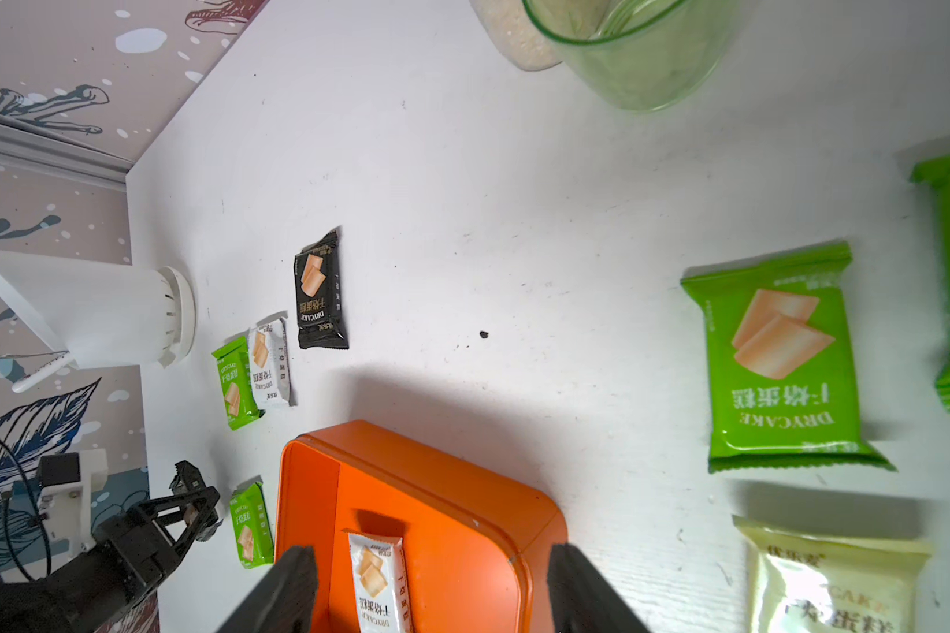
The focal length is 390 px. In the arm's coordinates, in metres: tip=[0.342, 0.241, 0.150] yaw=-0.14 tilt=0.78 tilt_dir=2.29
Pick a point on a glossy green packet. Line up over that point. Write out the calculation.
Glossy green packet: at (786, 420)
Spot straight below the gripper: (585, 450)
Error right in the picture ≈ 0.078 m
Error up in the picture ≈ 0.025 m
Picture right, in the arm's axes = (cos(yaw), sin(yaw)) = (cos(-0.14), sin(-0.14)) = (0.990, -0.140)
Picture up, in the arm's axes = (-sin(yaw), cos(yaw)) = (0.140, 0.990)
Move = error right × picture right + error up × picture up = 0.078 × (0.990, -0.140) + 0.025 × (0.140, 0.990) = (0.081, 0.014) m
Target = tip + move = (0.342, 0.241) + (0.081, 0.014) = (0.423, 0.255) m
Distance to move = √(0.081² + 0.014²) = 0.082 m
Lined up already (within 0.02 m)? 0.082 ≥ 0.02, so no
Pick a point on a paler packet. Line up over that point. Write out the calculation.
Paler packet: at (832, 588)
Spot straight below the gripper: (585, 450)
Error right in the picture ≈ 0.091 m
Error up in the picture ≈ -0.032 m
Picture right, in the arm's axes = (cos(yaw), sin(yaw)) = (cos(-0.14), sin(-0.14)) = (0.990, -0.140)
Picture up, in the arm's axes = (-sin(yaw), cos(yaw)) = (0.140, 0.990)
Move = error right × picture right + error up × picture up = 0.091 × (0.990, -0.140) + (-0.032) × (0.140, 0.990) = (0.086, -0.044) m
Target = tip + move = (0.342, 0.241) + (0.086, -0.044) = (0.428, 0.197) m
Distance to move = √(0.086² + (-0.044)²) = 0.097 m
Lined up already (within 0.02 m)? 0.097 ≥ 0.02, so no
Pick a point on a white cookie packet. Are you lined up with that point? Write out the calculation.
White cookie packet: at (374, 552)
Spot straight below the gripper: (585, 450)
Error right in the picture ≈ -0.138 m
Error up in the picture ≈ -0.086 m
Picture right, in the arm's axes = (cos(yaw), sin(yaw)) = (cos(-0.14), sin(-0.14)) = (0.990, -0.140)
Picture up, in the arm's axes = (-sin(yaw), cos(yaw)) = (0.140, 0.990)
Move = error right × picture right + error up × picture up = -0.138 × (0.990, -0.140) + (-0.086) × (0.140, 0.990) = (-0.149, -0.066) m
Target = tip + move = (0.342, 0.241) + (-0.149, -0.066) = (0.193, 0.175) m
Distance to move = √((-0.149)² + (-0.066)²) = 0.163 m
Lined up (within 0.02 m)? 0.163 ≥ 0.02, so no
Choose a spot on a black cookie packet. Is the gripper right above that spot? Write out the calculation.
Black cookie packet: at (316, 263)
Spot straight below the gripper: (585, 450)
Error right in the picture ≈ -0.203 m
Error up in the picture ≈ 0.114 m
Picture right, in the arm's axes = (cos(yaw), sin(yaw)) = (cos(-0.14), sin(-0.14)) = (0.990, -0.140)
Picture up, in the arm's axes = (-sin(yaw), cos(yaw)) = (0.140, 0.990)
Move = error right × picture right + error up × picture up = -0.203 × (0.990, -0.140) + 0.114 × (0.140, 0.990) = (-0.185, 0.141) m
Target = tip + move = (0.342, 0.241) + (-0.185, 0.141) = (0.157, 0.382) m
Distance to move = √((-0.185)² + 0.141²) = 0.233 m
Lined up (within 0.02 m)? 0.233 ≥ 0.02, so no
